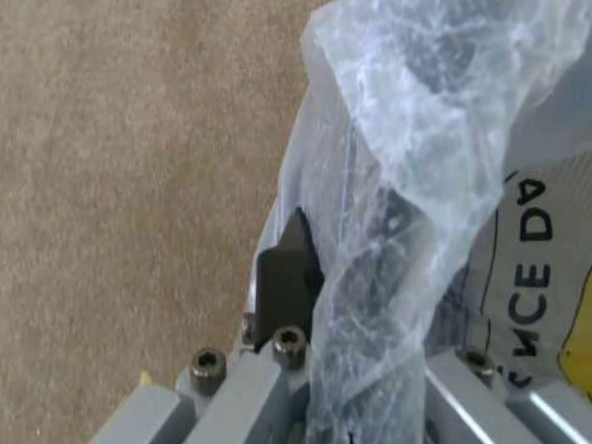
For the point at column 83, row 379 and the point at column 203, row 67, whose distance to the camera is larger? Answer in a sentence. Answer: The point at column 203, row 67, it's more distant.
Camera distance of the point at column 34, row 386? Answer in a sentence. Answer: That's 37.7 cm.
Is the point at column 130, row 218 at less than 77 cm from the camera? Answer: yes
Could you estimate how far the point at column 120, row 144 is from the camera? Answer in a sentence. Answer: That's 45.8 cm.
